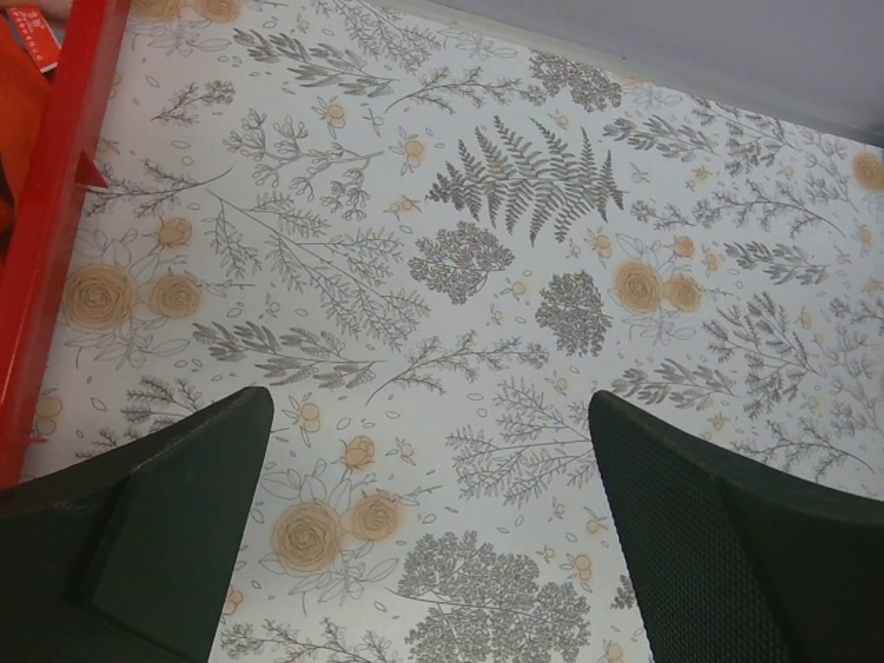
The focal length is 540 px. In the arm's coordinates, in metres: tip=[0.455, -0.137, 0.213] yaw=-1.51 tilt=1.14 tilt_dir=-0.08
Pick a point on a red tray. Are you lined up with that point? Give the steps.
Red tray: at (50, 206)
Going straight down, the gripper lands at: (336, 439)
Error right in the picture: about -0.142 m
Error up in the picture: about 0.093 m
Picture right, in the arm's axes = (cos(yaw), sin(yaw)) = (cos(-1.51), sin(-1.51)) = (0.061, -0.998)
Picture up, in the arm's axes = (-sin(yaw), cos(yaw)) = (0.998, 0.061)
Move = error right * picture right + error up * picture up = -0.142 * (0.061, -0.998) + 0.093 * (0.998, 0.061) = (0.084, 0.147) m
New position = tip + move = (0.455, -0.137) + (0.084, 0.147) = (0.539, 0.010) m
Distance to move = sqrt(0.084^2 + 0.147^2) = 0.169 m
Lined up (within 0.02 m)? 0.169 >= 0.02, so no
